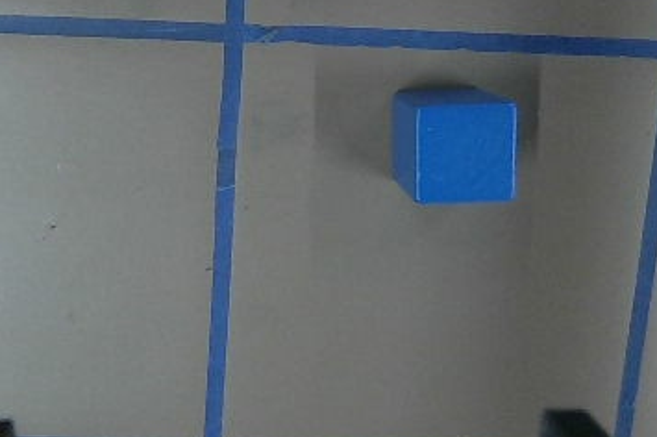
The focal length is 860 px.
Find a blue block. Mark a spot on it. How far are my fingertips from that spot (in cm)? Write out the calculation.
Where the fingertips would meet: pixel (272, 434), depth ≈ 16.0 cm
Blue block: pixel (454, 132), depth ≈ 41.1 cm
Forward = object depth - fingertip depth = 41.1 - 16.0 = 25.1 cm
Right of the fingertips ≈ 10.5 cm
Down from the fingertips ≈ -5.4 cm
Distance = √(forward² + right² + down²) = √(25.1² + 10.5² + (-5.4)²) = 27.7 cm
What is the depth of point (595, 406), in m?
0.489
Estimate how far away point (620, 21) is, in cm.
45.3
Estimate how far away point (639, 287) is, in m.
0.478
